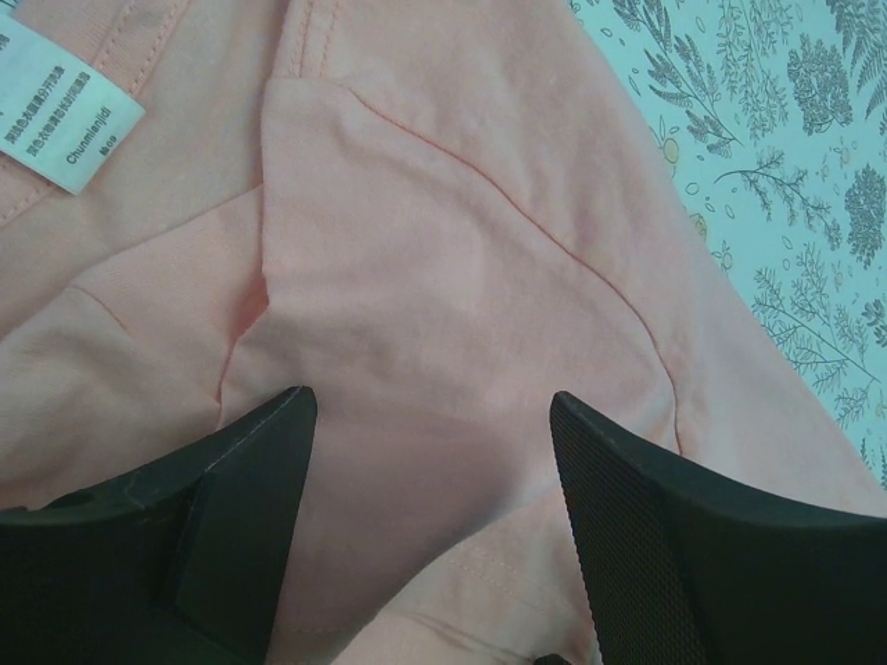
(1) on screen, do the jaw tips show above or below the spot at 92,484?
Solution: above
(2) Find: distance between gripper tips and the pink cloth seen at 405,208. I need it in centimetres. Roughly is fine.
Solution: 6 cm
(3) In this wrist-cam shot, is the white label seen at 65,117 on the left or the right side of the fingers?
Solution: left
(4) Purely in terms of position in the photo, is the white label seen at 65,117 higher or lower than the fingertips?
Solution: higher
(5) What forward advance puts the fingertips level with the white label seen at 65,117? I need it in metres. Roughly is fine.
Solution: 0.03 m
